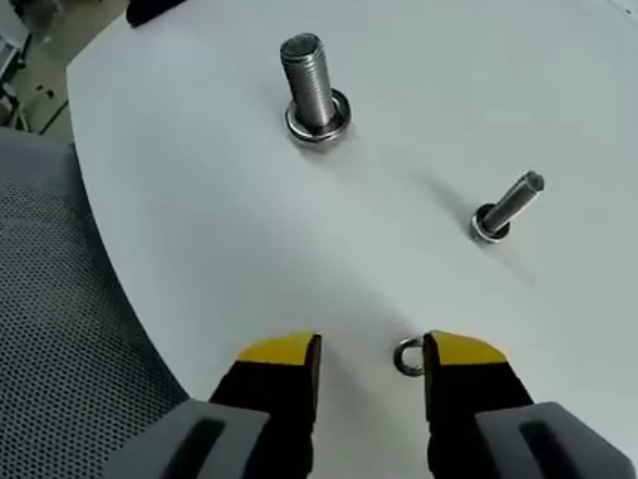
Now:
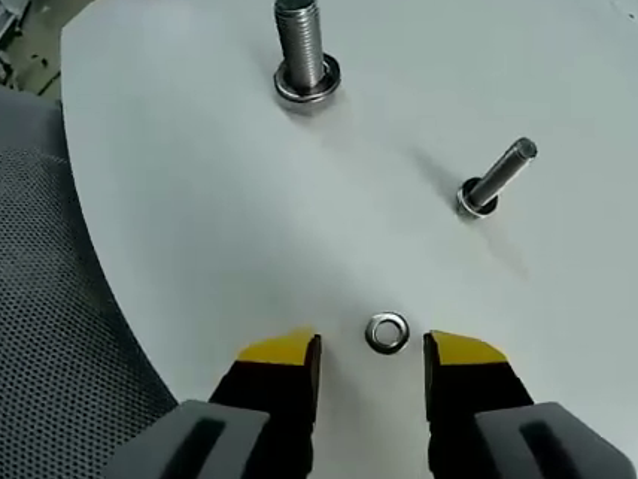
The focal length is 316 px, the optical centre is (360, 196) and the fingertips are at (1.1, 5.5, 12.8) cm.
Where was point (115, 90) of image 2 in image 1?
[127, 131]
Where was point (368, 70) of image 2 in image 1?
[376, 101]
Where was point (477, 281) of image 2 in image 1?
[494, 301]
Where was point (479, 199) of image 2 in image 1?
[492, 225]
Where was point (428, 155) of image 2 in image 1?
[444, 185]
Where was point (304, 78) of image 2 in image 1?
[316, 118]
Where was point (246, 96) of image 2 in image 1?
[257, 135]
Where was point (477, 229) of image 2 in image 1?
[492, 252]
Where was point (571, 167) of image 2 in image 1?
[579, 180]
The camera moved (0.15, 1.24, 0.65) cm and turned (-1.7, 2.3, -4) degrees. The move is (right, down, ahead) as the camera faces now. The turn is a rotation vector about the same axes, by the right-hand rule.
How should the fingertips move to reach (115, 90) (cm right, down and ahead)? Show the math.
Match in image 1: (127, 131)
Lens distortion: too large to triangulate
Estimated depth ≈ 17.6 cm
Right of the camera ≈ -18.7 cm
Down from the camera ≈ -8.1 cm
Offset = (right, down, depth) - fingertips = (-18.7, -8.1, 17.6) - (1.1, 5.5, 12.8) = (-19.8, -13.6, 4.8) cm
Between the fingers? no
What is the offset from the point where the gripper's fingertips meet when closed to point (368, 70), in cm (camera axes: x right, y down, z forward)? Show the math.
Match in image 1: (376, 101)
Lens distortion: too large to triangulate
Estimated depth ≈ 18.0 cm
Right of the camera ≈ 0.5 cm
Down from the camera ≈ -7.6 cm
Offset = (right, down, depth) - fingertips = (0.5, -7.6, 18.0) - (1.1, 5.5, 12.8) = (-0.6, -13.1, 5.2) cm
Between the fingers? no
